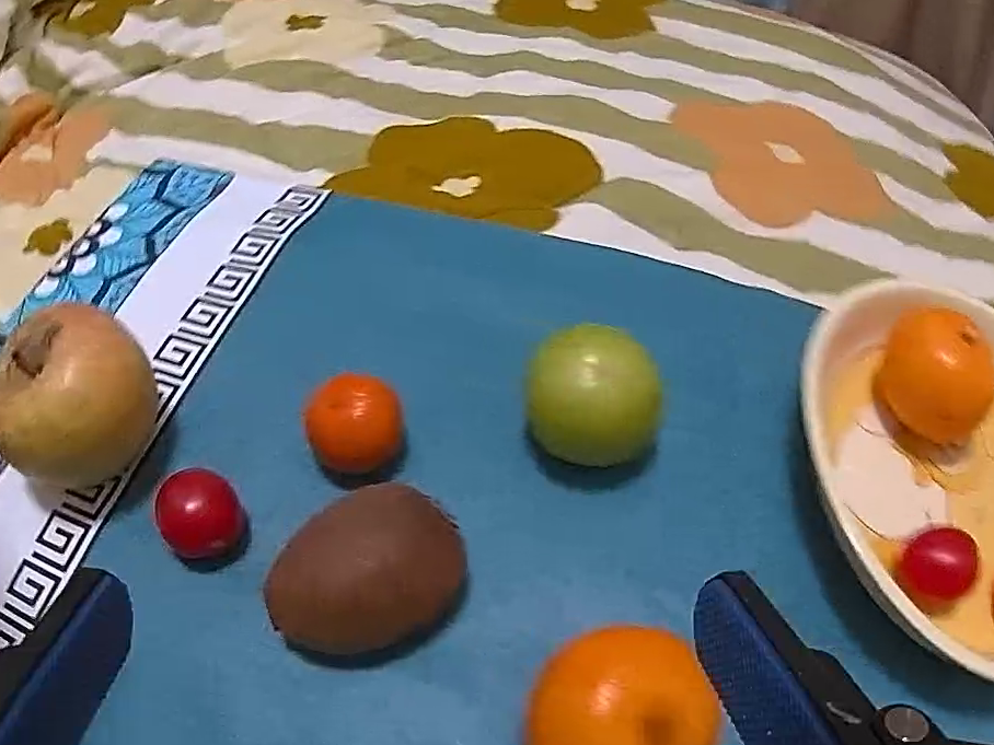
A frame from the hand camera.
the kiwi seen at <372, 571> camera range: 7.6 inches
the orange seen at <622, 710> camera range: 6.0 inches
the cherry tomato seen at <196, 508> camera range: 8.7 inches
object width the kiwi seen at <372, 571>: 2.5 inches
